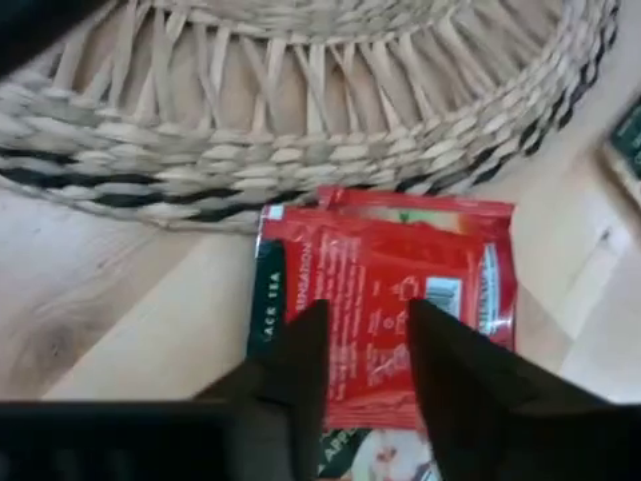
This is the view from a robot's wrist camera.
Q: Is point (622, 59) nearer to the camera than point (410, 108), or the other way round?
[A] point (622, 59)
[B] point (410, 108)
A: B
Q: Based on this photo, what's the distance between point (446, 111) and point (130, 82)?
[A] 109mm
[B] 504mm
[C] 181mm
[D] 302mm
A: A
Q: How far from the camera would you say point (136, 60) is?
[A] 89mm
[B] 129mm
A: B
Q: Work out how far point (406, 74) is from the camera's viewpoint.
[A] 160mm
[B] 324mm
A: A
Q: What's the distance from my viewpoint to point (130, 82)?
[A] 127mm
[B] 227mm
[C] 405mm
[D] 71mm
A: A
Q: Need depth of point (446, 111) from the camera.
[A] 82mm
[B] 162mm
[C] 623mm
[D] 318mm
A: B
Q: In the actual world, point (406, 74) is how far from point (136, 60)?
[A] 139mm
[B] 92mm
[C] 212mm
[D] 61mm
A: B
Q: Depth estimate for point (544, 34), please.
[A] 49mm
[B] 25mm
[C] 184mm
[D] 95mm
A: C
